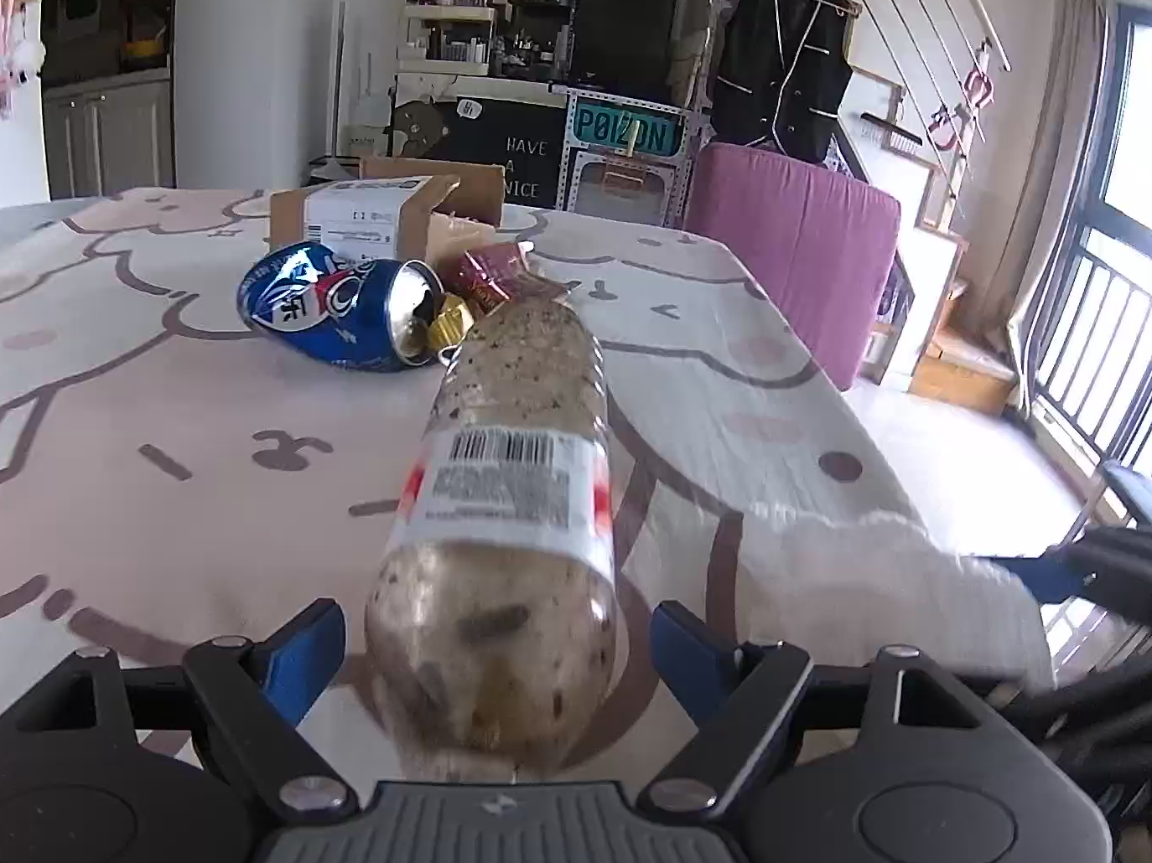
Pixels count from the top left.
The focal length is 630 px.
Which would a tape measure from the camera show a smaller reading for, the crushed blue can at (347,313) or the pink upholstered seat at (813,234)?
The crushed blue can.
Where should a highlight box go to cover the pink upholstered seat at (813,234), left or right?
Right.
